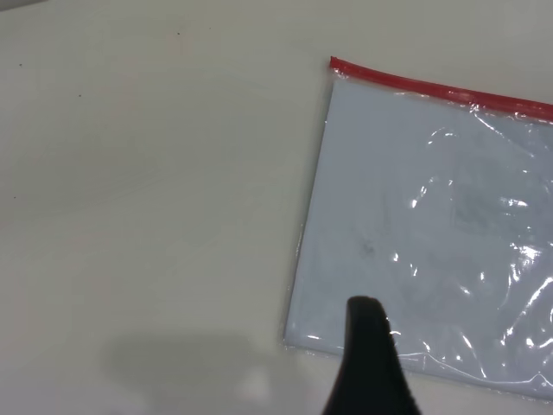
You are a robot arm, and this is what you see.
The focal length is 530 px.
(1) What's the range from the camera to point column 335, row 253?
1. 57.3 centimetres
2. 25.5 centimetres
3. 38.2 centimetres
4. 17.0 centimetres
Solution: 3. 38.2 centimetres
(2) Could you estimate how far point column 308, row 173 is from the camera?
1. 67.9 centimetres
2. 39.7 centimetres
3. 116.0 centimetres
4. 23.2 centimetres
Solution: 2. 39.7 centimetres
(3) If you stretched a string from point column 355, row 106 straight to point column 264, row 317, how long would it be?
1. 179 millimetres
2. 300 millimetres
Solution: 1. 179 millimetres
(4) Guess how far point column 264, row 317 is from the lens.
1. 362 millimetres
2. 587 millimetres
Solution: 1. 362 millimetres
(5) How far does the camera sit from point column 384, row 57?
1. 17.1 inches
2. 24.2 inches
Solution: 1. 17.1 inches
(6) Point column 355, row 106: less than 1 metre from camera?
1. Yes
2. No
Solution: 1. Yes
